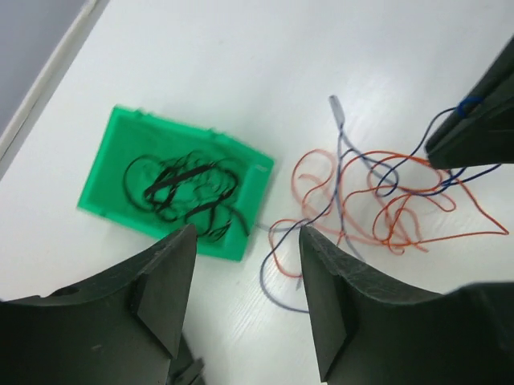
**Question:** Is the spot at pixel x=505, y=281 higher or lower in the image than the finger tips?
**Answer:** lower

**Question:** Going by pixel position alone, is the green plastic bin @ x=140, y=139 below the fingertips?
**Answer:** no

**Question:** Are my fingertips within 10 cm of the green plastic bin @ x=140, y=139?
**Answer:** no

